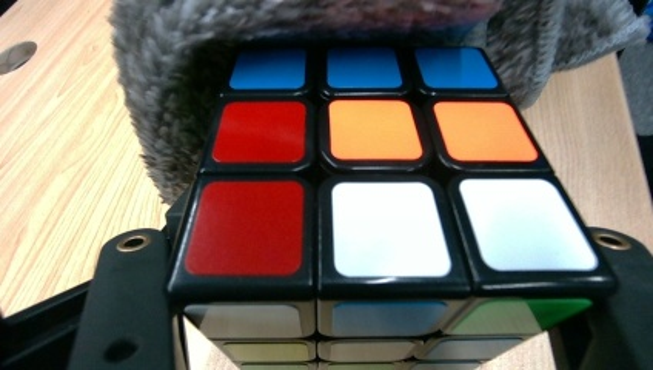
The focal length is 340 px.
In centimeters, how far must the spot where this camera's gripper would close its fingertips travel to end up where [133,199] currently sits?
17.3

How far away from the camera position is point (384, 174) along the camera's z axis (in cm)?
6.3

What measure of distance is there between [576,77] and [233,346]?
0.24 metres

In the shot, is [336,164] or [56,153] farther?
[56,153]

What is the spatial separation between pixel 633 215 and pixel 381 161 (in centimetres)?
16.3

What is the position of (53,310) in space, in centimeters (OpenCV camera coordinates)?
(-5.4, 2.5, 6.5)

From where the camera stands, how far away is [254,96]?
0.07m

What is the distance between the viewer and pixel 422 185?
6.1 centimetres

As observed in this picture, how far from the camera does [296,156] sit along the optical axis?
0.07 metres

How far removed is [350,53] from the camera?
8.4cm

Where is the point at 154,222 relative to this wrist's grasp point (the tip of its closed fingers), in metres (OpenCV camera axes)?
(-0.116, 0.021, 0.093)

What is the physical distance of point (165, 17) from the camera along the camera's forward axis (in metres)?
0.08

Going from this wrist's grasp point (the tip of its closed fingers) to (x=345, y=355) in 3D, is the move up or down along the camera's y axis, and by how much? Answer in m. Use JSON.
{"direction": "down", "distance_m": 0.037}

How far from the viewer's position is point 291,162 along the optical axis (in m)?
0.07

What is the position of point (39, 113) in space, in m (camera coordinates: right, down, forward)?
(-0.246, -0.062, 0.283)

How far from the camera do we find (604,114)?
0.607ft

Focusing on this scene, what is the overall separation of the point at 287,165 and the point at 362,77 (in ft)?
0.10

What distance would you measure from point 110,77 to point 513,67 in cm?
31.5

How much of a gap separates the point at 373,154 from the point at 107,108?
28.3cm

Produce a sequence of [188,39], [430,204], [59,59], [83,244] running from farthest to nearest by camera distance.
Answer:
[59,59]
[83,244]
[188,39]
[430,204]

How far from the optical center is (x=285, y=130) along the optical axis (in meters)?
0.07

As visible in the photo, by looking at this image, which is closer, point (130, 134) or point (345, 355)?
point (345, 355)

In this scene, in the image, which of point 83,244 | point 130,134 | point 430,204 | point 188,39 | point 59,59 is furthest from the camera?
point 59,59

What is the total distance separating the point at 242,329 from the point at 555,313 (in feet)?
0.18

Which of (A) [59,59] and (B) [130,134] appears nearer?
(B) [130,134]

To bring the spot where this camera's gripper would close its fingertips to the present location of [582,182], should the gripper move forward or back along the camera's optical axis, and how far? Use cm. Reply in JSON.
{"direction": "forward", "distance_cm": 5.7}

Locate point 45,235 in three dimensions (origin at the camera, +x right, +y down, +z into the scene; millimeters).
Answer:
(-183, 32, 216)
